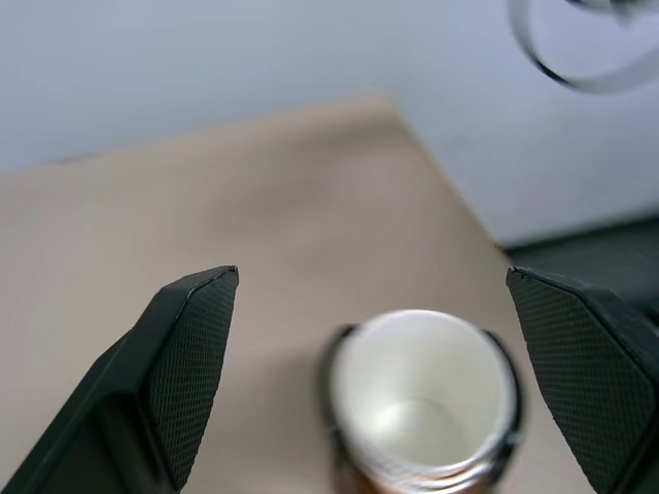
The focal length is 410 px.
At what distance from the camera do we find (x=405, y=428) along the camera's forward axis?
241mm

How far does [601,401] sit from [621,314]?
15mm

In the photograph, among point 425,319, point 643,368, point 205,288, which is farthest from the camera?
point 425,319

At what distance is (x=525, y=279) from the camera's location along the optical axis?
3.78 inches

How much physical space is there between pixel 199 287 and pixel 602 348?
0.073 metres

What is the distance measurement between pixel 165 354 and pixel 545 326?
7.5 centimetres

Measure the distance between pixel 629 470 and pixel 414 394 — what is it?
0.621 ft

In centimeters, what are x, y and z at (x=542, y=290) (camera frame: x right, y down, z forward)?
(4.6, 0.9, 8.8)

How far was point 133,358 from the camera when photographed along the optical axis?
0.061 meters

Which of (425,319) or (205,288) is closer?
(205,288)

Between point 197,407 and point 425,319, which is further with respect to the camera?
point 425,319

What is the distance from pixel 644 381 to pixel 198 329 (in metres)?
0.073

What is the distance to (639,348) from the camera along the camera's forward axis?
0.205 ft

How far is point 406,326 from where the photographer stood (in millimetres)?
208

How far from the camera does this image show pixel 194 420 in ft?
0.238

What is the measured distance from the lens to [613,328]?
6.6cm

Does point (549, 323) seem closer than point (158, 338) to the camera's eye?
No

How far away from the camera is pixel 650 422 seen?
0.059 metres

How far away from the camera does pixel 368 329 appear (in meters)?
0.202

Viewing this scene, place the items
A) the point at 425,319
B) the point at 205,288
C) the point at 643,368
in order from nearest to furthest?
the point at 643,368, the point at 205,288, the point at 425,319

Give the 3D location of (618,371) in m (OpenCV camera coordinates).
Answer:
(0.046, 0.020, 0.064)

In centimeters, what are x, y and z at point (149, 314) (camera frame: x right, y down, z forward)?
(-3.1, 1.2, 7.1)
